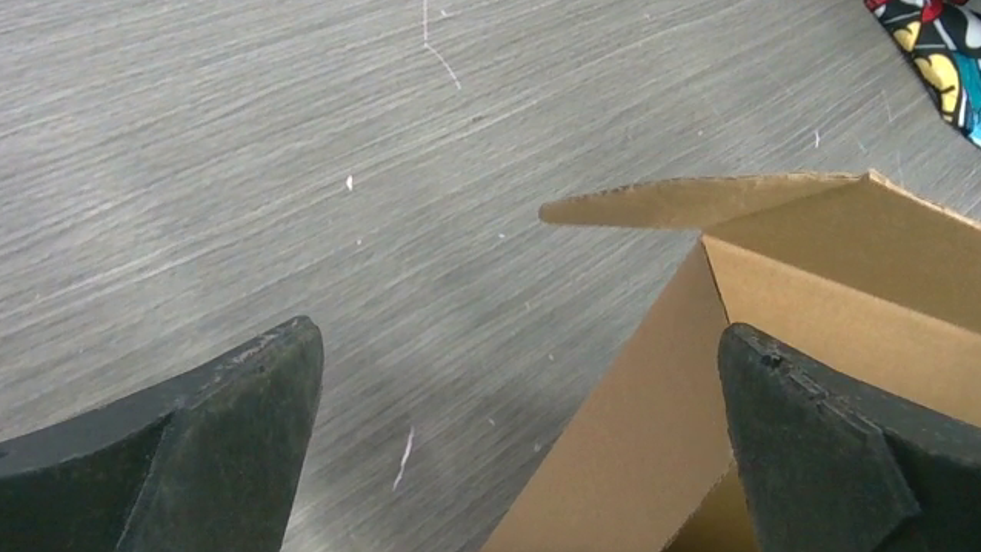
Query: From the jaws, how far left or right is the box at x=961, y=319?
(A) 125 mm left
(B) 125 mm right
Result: (B)
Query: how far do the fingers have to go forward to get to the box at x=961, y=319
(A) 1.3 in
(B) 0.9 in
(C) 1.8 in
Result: (B)
